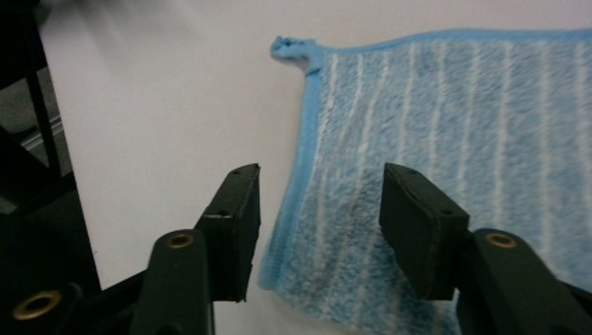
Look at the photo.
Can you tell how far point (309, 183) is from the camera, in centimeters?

15.0 cm

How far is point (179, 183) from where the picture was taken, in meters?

0.166 m

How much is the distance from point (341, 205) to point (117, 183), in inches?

5.0 in

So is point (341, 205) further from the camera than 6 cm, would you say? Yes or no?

yes

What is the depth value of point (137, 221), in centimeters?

15.9 cm

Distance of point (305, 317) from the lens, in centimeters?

12.2 cm

